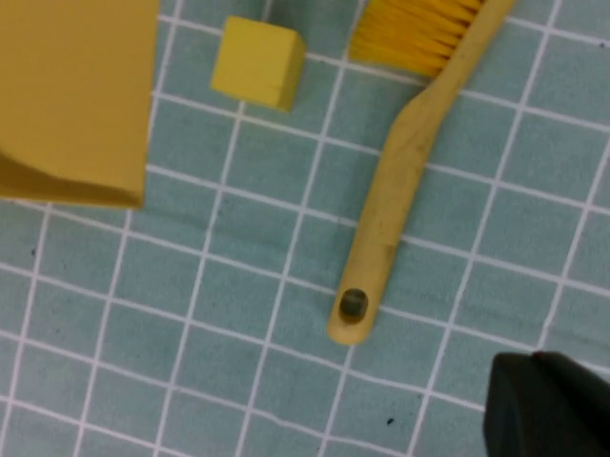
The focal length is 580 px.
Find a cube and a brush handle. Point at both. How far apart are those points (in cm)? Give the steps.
Cube: pixel (259, 61), depth ≈ 28.1 cm
Brush handle: pixel (410, 142), depth ≈ 29.2 cm
Offset across the image ≈ 8.4 cm
Depth offset = 29.2 - 28.1 = 1.1 cm
Distance = sqrt(offset across the image^2 + depth offset^2) = sqrt(8.4^2 + 1.1^2) = 8.5 cm
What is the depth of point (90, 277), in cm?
34.0
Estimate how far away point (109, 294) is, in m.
0.340
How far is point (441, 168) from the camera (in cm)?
31.1
